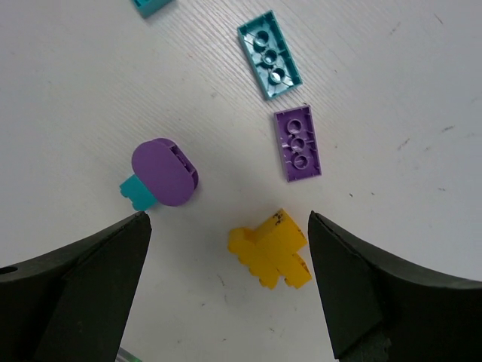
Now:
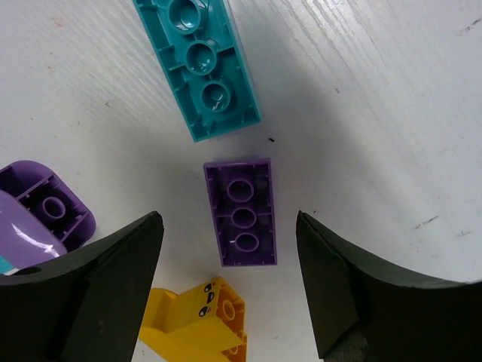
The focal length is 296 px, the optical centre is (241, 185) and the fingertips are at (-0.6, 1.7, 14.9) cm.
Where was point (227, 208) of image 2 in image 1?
[287, 140]
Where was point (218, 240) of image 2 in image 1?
[284, 164]
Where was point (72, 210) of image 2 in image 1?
[187, 167]
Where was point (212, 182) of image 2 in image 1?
[279, 122]
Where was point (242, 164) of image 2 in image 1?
[295, 109]
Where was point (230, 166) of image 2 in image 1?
[289, 111]
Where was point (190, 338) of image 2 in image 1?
[272, 245]
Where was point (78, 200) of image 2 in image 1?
[189, 162]
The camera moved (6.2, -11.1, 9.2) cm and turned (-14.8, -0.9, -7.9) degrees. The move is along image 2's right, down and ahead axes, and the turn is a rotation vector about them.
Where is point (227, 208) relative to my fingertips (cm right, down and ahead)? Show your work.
In image 1: (287, 140)
Lens distortion: small
Without the rotation = (287, 140) rotated by (14.8, 0.9, 7.9) degrees = (307, 65)
Shift in y = 65 - 208 = -143 px
Pixels from centre = 65 - 185 = -120 px
Depth = (focal length * move down - pixels from centre * move ahead) / shift = (296 * (-11.1) - (-120) * 9.2) / (-143) = (-3285.6 - (-1104)) / (-143) = -2181.6 / (-143) = 15.3 cm
Right of the camera = (x - centre x) * depth / focal length = (227 - 241) * 15.3 / 296 = -0.7 cm
Down from the camera = (y - centre y) * depth / focal length = (208 - 185) * 15.3 / 296 = 1.2 cm
Offset = (right, down, depth) - fingertips = (-0.7, 1.2, 15.3) - (-0.6, 1.7, 14.9) = (-0.1, -0.5, 0.4) cm
If I closed now, would that point be between the fingertips? maybe
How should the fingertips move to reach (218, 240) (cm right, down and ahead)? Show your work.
In image 1: (284, 164)
Lens distortion: small
Without the rotation = (284, 164) rotated by (14.8, 0.9, 7.9) degrees = (299, 91)
Shift in y = 91 - 240 = -149 px
Pixels from centre = 91 - 185 = -94 px
Depth = (focal length * move down - pixels from centre * move ahead) / shift = (296 * (-11.1) - (-94) * 9.2) / (-149) = (-3285.6 - (-864.8)) / (-149) = -2420.8 / (-149) = 16.2 cm
Right of the camera = (x - centre x) * depth / focal length = (218 - 241) * 16.2 / 296 = -1.3 cm
Down from the camera = (y - centre y) * depth / focal length = (240 - 185) * 16.2 / 296 = 3.0 cm
Offset = (right, down, depth) - fingertips = (-1.3, 3.0, 16.2) - (-0.6, 1.7, 14.9) = (-0.7, 1.3, 1.3) cm
If I closed now, would that point be between the fingertips? no
